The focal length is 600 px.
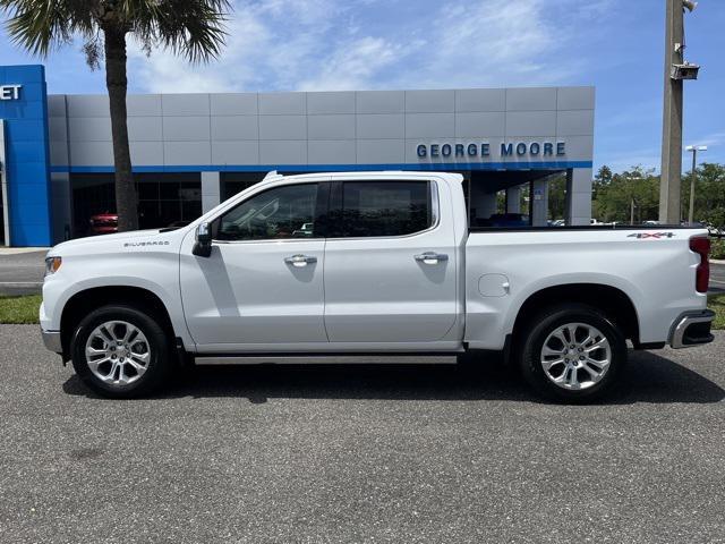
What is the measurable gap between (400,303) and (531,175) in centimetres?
2852

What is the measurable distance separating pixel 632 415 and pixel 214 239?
376 cm

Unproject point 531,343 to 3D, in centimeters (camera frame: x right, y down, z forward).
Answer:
(142, 60, 507)

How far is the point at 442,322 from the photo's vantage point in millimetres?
5086

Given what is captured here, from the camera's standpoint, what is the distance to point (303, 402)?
525 centimetres

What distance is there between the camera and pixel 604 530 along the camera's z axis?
3113 mm

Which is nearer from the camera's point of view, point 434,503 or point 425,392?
point 434,503

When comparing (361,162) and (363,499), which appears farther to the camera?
(361,162)

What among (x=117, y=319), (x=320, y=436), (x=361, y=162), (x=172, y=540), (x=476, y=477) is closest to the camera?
(x=172, y=540)

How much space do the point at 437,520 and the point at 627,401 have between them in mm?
2770

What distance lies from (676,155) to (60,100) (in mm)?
27787

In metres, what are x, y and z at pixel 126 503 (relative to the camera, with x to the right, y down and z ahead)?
(-1.34, 1.32, 3.43)

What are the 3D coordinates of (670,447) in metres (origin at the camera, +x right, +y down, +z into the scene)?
(2.15, 1.23, 4.23)

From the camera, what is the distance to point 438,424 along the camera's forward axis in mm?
4695

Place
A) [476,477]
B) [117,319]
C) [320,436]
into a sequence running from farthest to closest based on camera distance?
[117,319]
[320,436]
[476,477]

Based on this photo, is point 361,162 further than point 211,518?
Yes

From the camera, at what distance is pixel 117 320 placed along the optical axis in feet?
17.2

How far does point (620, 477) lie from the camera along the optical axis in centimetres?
374

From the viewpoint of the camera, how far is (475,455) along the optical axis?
4098mm

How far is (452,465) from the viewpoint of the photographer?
394 cm

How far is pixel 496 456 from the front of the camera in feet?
13.4

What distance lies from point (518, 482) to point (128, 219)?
885 centimetres

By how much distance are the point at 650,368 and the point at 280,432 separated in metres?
4.09
